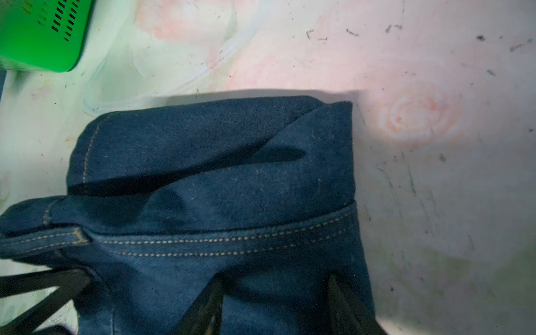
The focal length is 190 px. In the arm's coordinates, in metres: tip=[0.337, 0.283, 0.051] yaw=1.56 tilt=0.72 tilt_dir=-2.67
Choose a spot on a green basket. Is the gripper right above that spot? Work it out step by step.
Green basket: at (62, 15)
Where the gripper would land: (271, 280)
Gap right in the picture: about -0.280 m
Gap up in the picture: about 0.251 m
Picture right, in the arm's axes = (cos(yaw), sin(yaw)) = (cos(1.56), sin(1.56)) = (0.011, 1.000)
Picture up, in the arm's axes = (-sin(yaw), cos(yaw)) = (-1.000, 0.011)
Move = gap right * picture right + gap up * picture up = -0.280 * (0.011, 1.000) + 0.251 * (-1.000, 0.011) = (-0.254, -0.277) m
Goal = tip + move = (0.337, 0.283) + (-0.254, -0.277) = (0.083, 0.006) m
Distance to move = sqrt((-0.254)^2 + (-0.277)^2) = 0.376 m
Lined up (within 0.02 m)? 0.376 >= 0.02, so no
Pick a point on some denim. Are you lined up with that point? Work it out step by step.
Denim: at (209, 189)
Where the gripper would land: (271, 280)
Gap right in the picture: about -0.030 m
Gap up in the picture: about 0.043 m
Picture right, in the arm's axes = (cos(yaw), sin(yaw)) = (cos(1.56), sin(1.56)) = (0.011, 1.000)
Picture up, in the arm's axes = (-sin(yaw), cos(yaw)) = (-1.000, 0.011)
Move = gap right * picture right + gap up * picture up = -0.030 * (0.011, 1.000) + 0.043 * (-1.000, 0.011) = (-0.043, -0.030) m
Goal = tip + move = (0.337, 0.283) + (-0.043, -0.030) = (0.294, 0.253) m
Distance to move = sqrt((-0.043)^2 + (-0.030)^2) = 0.052 m
Lined up (within 0.02 m)? 0.052 >= 0.02, so no
